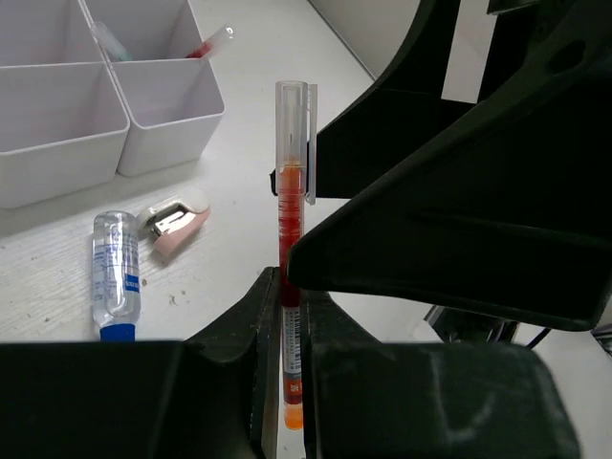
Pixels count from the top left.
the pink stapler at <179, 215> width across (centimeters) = 3.6
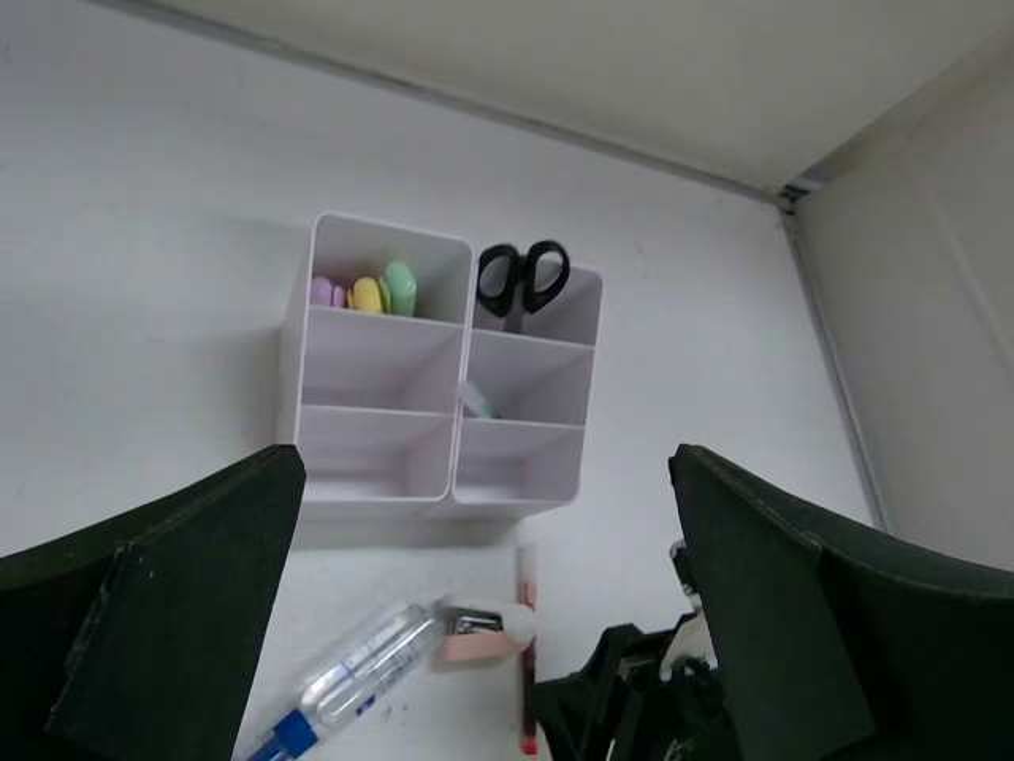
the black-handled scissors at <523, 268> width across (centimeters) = 6.2
